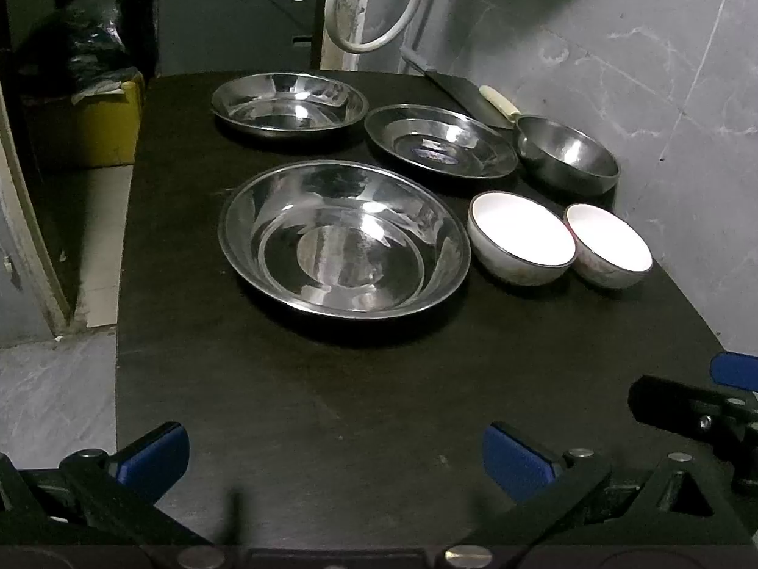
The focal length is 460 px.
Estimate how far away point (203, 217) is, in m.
0.33
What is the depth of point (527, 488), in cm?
10.6
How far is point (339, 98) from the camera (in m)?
0.45
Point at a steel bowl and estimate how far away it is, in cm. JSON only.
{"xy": [335, 238], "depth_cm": 31.8}
